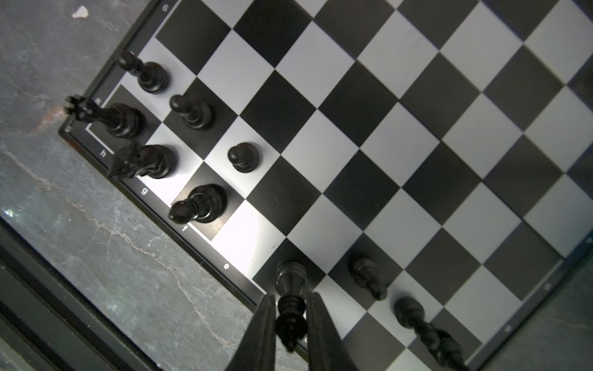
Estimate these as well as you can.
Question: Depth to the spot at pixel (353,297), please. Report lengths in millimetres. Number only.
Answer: 121

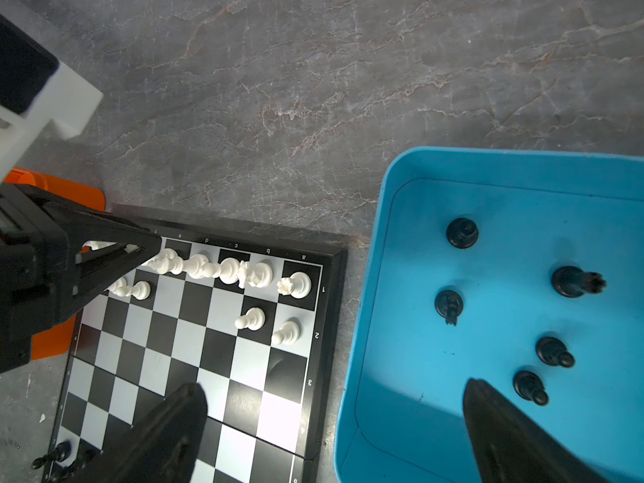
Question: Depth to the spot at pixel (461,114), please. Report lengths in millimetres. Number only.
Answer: 194

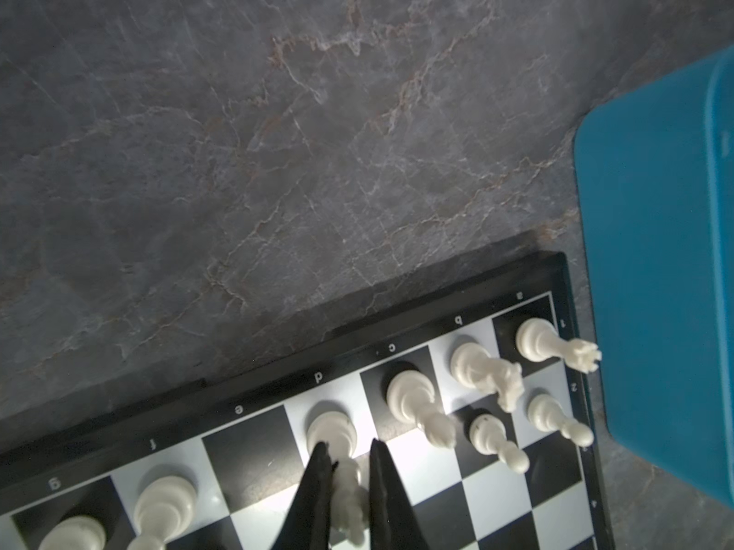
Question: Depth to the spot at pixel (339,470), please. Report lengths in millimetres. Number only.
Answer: 90

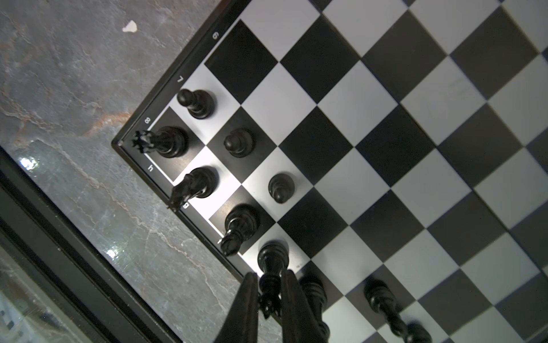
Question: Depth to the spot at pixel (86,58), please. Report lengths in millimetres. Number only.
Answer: 135

